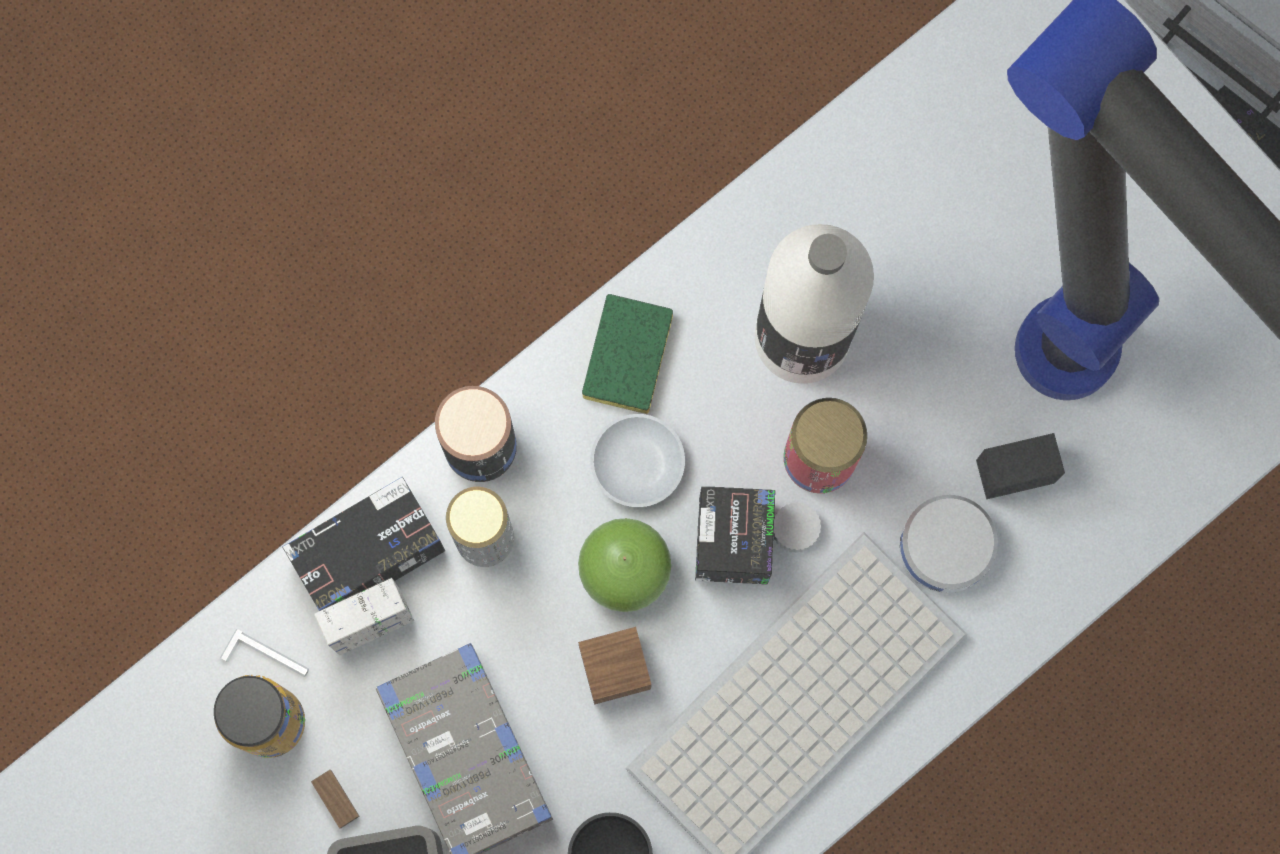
Q: Let me know the depth of the sponge at [627, 353]. In meters, please.
A: 2.34 m or so.
Q: Less than 1 m from the camera: is that where the surface at [909, 579] is? Write 1 for yes and 0 for no.
A: 0
Q: I'd like to know the distance between the sponge at [627, 353] and the bottle at [812, 302]. In meters, please.
A: Around 0.28 m.
Q: What's the z-distance of the surface at [348, 9] from the camera? In meters, please.
A: Somewhere near 3.37 m.
